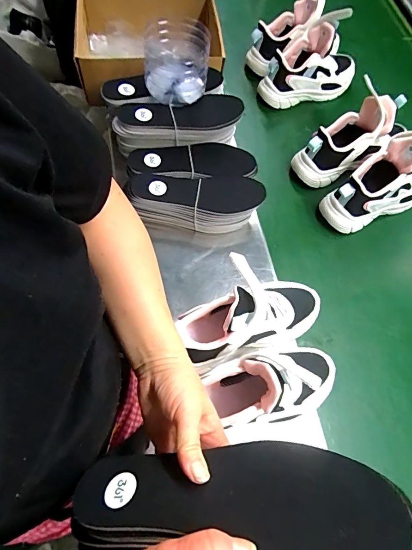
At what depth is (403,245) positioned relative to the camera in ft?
2.205

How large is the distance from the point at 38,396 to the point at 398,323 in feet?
1.878

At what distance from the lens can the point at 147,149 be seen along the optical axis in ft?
1.963

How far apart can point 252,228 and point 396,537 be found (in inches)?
18.59

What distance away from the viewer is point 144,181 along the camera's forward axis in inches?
22.45

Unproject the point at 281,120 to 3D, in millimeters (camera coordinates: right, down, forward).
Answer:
(167, -342, 804)

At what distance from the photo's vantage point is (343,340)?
578mm

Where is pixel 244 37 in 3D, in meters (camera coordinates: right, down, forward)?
(0.093, -0.583, 0.887)

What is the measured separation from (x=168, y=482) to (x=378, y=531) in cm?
14.6

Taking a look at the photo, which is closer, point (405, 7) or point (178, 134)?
point (178, 134)

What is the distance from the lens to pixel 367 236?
667mm

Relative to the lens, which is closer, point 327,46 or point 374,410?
point 374,410

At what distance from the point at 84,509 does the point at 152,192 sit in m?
0.422

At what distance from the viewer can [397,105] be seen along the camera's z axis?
0.609 m

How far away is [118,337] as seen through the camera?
1.102 feet

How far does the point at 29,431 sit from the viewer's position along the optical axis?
219 millimetres

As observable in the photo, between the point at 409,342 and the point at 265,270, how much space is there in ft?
0.855

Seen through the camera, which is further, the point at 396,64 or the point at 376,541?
the point at 396,64

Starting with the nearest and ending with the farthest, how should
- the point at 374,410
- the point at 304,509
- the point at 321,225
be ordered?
the point at 304,509
the point at 374,410
the point at 321,225

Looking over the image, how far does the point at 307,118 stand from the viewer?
802 mm

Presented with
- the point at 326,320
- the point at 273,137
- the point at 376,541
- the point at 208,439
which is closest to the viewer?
the point at 376,541

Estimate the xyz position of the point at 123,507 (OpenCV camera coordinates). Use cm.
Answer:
(-6.3, 17.6, 27.4)

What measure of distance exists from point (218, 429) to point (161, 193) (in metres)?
0.373
